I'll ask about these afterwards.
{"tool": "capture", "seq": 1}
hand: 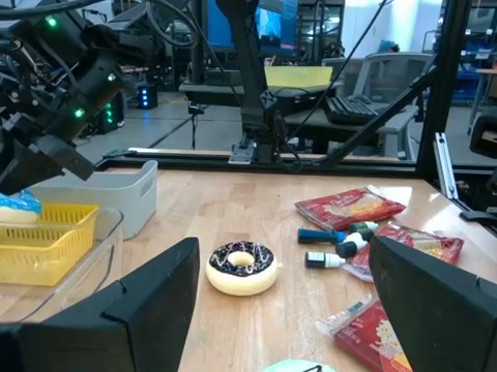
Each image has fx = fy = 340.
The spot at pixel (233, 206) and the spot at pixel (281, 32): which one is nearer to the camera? the spot at pixel (233, 206)
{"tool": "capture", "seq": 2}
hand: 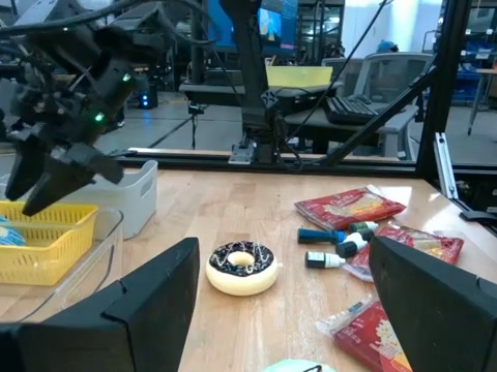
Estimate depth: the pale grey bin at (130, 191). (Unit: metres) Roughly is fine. ~0.46 m
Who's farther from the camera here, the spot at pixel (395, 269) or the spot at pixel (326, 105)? the spot at pixel (326, 105)
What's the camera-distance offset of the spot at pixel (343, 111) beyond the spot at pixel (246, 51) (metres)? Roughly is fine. ~0.33 m
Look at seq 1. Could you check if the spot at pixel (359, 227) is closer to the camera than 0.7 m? yes
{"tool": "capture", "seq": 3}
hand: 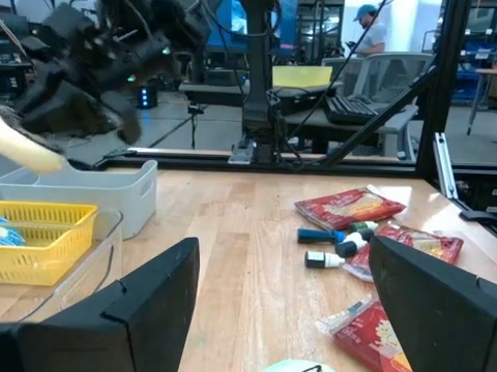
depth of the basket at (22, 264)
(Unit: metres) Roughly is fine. ~0.36 m
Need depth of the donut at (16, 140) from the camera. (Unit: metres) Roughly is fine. ~0.33 m
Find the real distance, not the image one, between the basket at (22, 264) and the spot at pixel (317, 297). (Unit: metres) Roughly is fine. ~0.33 m
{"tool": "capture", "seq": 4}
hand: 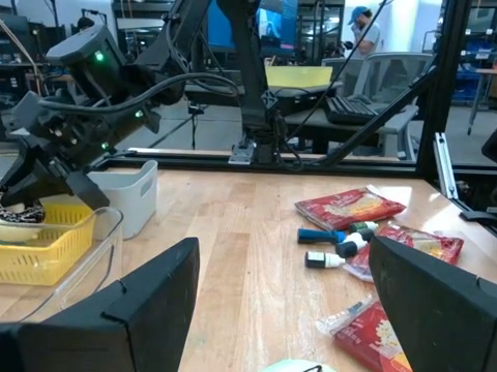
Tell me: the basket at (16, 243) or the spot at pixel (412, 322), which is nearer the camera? the spot at pixel (412, 322)
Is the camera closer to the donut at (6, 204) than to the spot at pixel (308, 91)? yes
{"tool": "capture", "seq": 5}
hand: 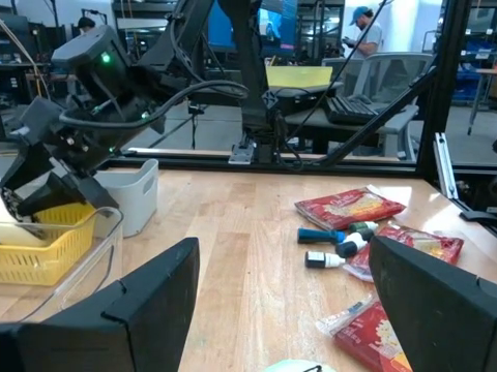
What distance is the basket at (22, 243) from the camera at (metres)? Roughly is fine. ~0.38 m
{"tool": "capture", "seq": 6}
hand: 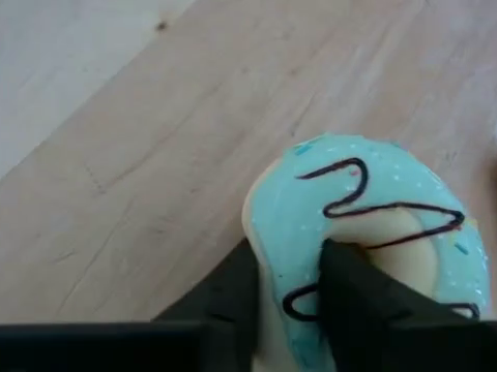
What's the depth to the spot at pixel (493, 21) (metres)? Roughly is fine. ~0.16 m
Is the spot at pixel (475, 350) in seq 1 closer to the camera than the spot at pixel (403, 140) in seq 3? yes
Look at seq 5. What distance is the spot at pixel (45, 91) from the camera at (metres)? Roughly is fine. ~3.62 m
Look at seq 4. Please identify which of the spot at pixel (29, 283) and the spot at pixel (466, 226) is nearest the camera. the spot at pixel (29, 283)
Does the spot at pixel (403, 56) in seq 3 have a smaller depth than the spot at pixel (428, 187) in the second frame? no
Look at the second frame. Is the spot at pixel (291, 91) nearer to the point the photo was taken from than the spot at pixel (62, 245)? no
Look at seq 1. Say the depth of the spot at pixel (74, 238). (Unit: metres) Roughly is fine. ~0.40 m
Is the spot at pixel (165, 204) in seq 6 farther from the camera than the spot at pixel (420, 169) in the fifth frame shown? no
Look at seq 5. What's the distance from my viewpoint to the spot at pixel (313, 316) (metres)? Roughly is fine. ~0.34 m
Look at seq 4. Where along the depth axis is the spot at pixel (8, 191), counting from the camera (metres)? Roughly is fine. ~0.40 m
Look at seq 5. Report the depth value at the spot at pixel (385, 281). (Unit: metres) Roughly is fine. ~0.09 m
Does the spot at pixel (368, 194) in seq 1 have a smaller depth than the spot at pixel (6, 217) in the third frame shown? no
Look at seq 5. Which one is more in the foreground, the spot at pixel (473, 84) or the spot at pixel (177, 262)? the spot at pixel (177, 262)
